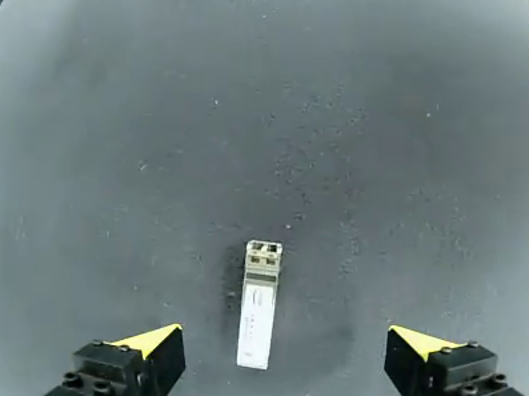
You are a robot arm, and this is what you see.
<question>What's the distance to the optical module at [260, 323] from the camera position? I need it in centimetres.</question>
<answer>The optical module at [260, 323] sits about 10.8 centimetres away.</answer>
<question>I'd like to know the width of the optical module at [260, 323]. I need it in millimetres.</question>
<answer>That'd be about 13 millimetres.</answer>
